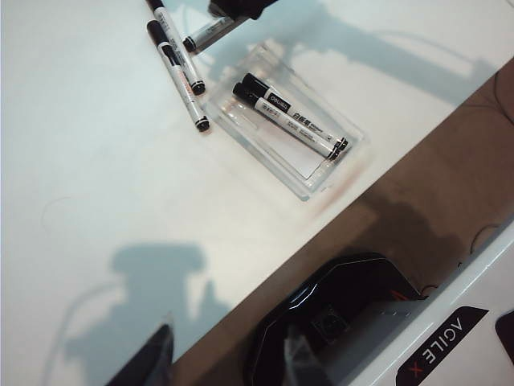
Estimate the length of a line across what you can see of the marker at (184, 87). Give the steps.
Physical span ≈ 14.6 cm
Edges: (151, 21), (205, 129)
Span in pixels = √((205 - 151)² + (129 - 21)²) = 121 px
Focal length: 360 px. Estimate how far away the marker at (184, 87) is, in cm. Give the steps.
Distance = focal length × physical span / span in pixels = 360 × 14.6 / 121 = 43.4 cm
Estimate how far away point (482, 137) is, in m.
1.304
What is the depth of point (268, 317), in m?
1.077
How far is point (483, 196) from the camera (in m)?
1.262
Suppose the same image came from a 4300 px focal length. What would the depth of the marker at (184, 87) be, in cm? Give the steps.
Distance = focal length × physical span / span in pixels = 4300 × 14.6 / 121 = 518.8 cm
